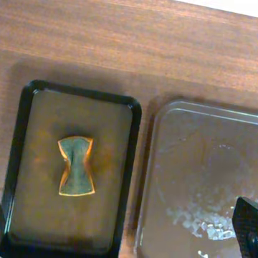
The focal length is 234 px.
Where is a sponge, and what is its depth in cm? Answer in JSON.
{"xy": [75, 166], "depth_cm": 37.0}
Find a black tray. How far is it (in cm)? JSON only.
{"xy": [20, 158], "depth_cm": 38.0}
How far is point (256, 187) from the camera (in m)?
0.429
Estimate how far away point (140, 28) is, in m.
0.422
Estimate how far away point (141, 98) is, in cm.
41.3
